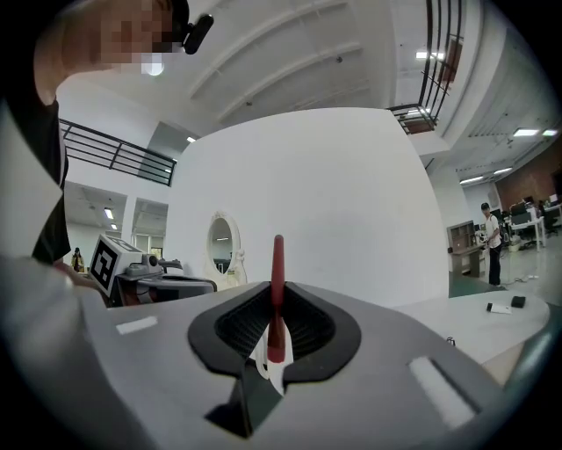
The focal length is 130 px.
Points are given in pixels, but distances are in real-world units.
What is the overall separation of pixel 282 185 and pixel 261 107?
17.388 feet

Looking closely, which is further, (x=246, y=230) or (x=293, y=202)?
(x=246, y=230)

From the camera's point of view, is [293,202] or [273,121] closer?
[293,202]

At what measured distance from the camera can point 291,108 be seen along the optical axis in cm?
425.6

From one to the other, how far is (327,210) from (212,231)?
3.950ft

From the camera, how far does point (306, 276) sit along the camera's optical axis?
2.674ft

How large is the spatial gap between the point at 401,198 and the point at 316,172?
0.563 meters

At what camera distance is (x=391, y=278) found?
570mm

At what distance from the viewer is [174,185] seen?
8.424ft

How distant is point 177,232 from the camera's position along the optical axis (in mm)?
2011

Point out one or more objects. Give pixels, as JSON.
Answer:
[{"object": "red stick", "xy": [277, 259]}]

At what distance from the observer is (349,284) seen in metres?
0.676

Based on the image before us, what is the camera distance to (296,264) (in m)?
0.864

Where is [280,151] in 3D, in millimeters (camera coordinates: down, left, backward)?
(-614, 4, -1069)

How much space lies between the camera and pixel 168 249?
2.253 m

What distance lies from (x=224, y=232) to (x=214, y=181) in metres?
0.715

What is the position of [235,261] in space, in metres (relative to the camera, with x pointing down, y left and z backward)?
(0.338, 0.392, -1.093)

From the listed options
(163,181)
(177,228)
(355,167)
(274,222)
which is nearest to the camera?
(355,167)
